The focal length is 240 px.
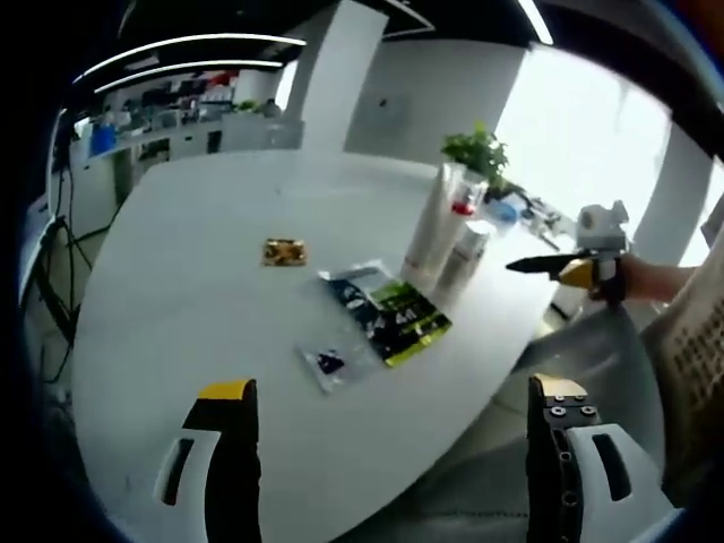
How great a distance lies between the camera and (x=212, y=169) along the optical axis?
0.564 m

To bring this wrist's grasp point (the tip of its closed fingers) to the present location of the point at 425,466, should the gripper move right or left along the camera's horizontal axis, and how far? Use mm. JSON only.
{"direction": "right", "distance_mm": 38}

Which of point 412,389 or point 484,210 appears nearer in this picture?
point 412,389

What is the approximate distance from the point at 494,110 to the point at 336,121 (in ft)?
5.952

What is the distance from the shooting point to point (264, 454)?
132 mm

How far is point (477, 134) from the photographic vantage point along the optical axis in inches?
36.91

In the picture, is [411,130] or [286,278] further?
[411,130]

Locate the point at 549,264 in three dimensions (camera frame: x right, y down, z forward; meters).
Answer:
(0.239, -0.020, 0.289)

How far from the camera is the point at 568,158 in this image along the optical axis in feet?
5.091

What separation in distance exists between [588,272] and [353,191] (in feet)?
1.928

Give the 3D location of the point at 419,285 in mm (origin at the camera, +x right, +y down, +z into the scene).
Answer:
(53, 12, 363)

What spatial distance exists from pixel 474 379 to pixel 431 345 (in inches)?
2.64

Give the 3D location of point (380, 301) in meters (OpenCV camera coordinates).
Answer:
(-0.005, 0.030, 0.304)

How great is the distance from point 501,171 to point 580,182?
4.736 ft

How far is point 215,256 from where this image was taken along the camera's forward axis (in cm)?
28.6

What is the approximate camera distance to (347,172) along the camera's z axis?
0.793m

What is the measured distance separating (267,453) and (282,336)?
0.122 m

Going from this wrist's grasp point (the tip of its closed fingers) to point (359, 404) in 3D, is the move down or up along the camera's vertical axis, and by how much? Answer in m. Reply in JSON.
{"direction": "down", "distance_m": 0.064}

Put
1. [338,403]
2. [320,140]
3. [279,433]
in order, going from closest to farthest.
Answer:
[279,433] < [338,403] < [320,140]

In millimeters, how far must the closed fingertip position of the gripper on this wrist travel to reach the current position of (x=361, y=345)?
128

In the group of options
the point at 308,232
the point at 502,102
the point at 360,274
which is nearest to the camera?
the point at 360,274

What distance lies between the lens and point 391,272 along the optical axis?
0.372 meters

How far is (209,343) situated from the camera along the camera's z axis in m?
0.189

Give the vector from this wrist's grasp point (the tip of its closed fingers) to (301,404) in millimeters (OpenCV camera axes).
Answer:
(-69, 59, 54)

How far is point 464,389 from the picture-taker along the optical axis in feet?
0.767

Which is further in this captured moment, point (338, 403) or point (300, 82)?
point (300, 82)

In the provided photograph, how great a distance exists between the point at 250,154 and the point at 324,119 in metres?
2.006
